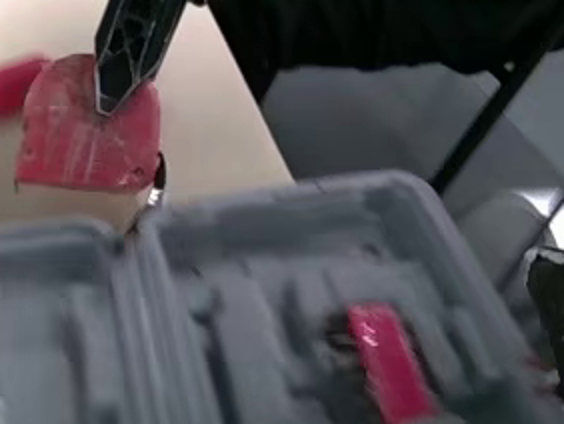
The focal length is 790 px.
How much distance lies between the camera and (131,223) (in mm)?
307

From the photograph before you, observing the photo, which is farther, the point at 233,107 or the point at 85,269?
the point at 233,107

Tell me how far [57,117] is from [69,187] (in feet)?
0.100

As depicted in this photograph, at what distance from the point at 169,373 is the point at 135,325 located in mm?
22

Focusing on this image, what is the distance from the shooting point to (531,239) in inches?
15.58

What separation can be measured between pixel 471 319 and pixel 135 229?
0.407 feet

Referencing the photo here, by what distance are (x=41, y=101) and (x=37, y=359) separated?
0.114 meters

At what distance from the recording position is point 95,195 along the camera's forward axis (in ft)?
1.054

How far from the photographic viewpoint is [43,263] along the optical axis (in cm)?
28.3

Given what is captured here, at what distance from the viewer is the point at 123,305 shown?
10.41 inches

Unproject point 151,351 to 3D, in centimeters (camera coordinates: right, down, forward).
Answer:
(-4.2, 4.5, 25.1)

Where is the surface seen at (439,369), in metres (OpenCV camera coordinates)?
(0.052, 0.052, 0.265)

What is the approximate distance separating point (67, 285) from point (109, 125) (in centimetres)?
7.1

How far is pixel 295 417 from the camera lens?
0.251 metres

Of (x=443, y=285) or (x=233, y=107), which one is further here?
(x=233, y=107)

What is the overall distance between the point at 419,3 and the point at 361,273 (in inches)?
27.23

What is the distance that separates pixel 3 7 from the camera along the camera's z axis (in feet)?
1.412

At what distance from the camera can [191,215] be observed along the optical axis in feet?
0.979

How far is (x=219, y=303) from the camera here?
27.4 cm

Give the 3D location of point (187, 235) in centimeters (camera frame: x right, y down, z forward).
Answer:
(-3.6, 0.9, 29.8)
